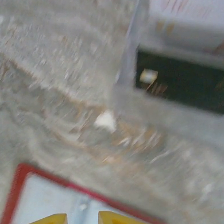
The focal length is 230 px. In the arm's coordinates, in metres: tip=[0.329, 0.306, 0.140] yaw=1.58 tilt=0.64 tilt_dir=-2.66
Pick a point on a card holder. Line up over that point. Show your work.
Card holder: pixel (40, 198)
Where the gripper would land: (125, 190)
Gap right in the image ≈ -0.086 m
Gap up in the image ≈ -0.008 m
Image right, in the arm's axes = (cos(yaw), sin(yaw)) = (cos(1.58), sin(1.58)) = (-0.009, 1.000)
Image up, in the arm's axes = (-sin(yaw), cos(yaw)) = (-1.000, -0.009)
Move = gap right * image right + gap up * image up = -0.086 * (-0.009, 1.000) + (-0.008) * (-1.000, -0.009) = (0.009, -0.086) m
Goal = tip + move = (0.329, 0.306) + (0.009, -0.086) = (0.338, 0.220) m
Length of the move = sqrt(0.009^2 + (-0.086)^2) = 0.086 m
Lined up before moving (within 0.02 m)? 0.086 >= 0.02, so no
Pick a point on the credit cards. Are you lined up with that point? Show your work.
Credit cards: pixel (194, 86)
Where the gripper would land: (125, 190)
Gap right in the image ≈ 0.060 m
Gap up in the image ≈ 0.079 m
Image right, in the arm's axes = (cos(yaw), sin(yaw)) = (cos(1.58), sin(1.58)) = (-0.009, 1.000)
Image up, in the arm's axes = (-sin(yaw), cos(yaw)) = (-1.000, -0.009)
Move = gap right * image right + gap up * image up = 0.060 * (-0.009, 1.000) + 0.079 * (-1.000, -0.009) = (-0.080, 0.059) m
Goal = tip + move = (0.329, 0.306) + (-0.080, 0.059) = (0.249, 0.365) m
Length of the move = sqrt((-0.080)^2 + 0.059^2) = 0.099 m
Lined up (within 0.02 m)? 0.099 >= 0.02, so no
